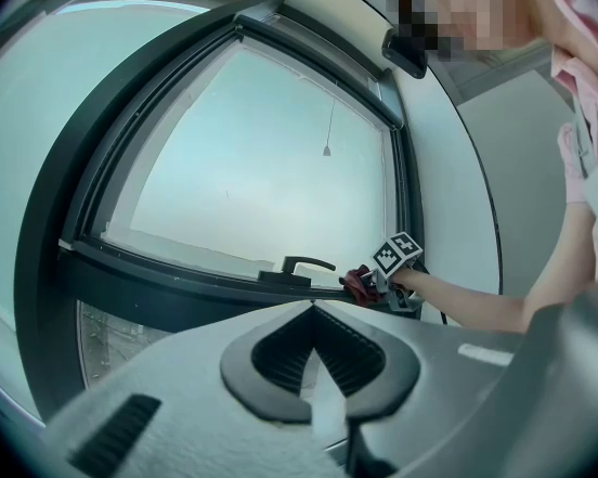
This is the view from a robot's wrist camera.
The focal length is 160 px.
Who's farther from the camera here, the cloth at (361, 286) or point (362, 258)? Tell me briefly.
Given the cloth at (361, 286) and point (362, 258), the farther one from the lens is point (362, 258).
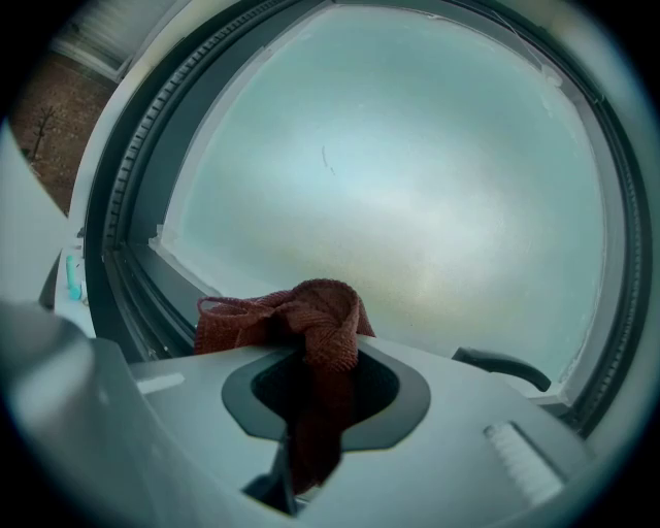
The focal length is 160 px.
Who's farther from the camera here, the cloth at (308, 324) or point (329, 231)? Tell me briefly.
Given the cloth at (308, 324) and point (329, 231), the farther one from the lens is point (329, 231).
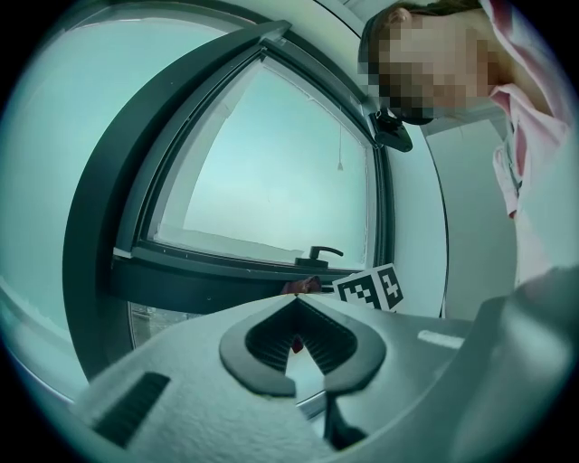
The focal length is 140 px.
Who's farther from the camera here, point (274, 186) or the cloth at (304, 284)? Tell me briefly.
Given point (274, 186) and the cloth at (304, 284), the farther one from the lens is point (274, 186).
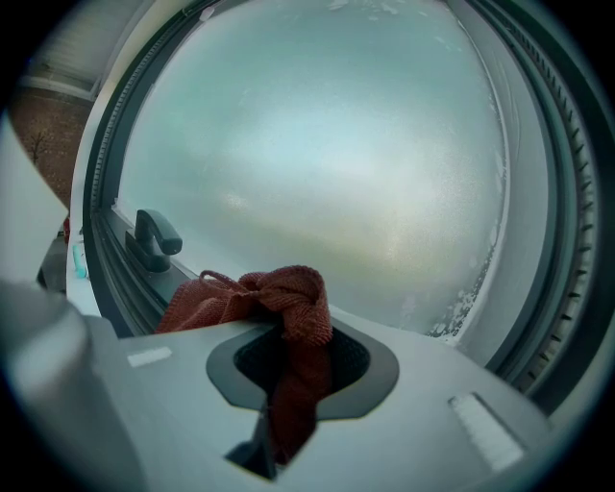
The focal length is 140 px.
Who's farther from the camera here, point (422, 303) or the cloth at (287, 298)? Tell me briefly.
Given point (422, 303) and the cloth at (287, 298), the farther one from the lens is point (422, 303).
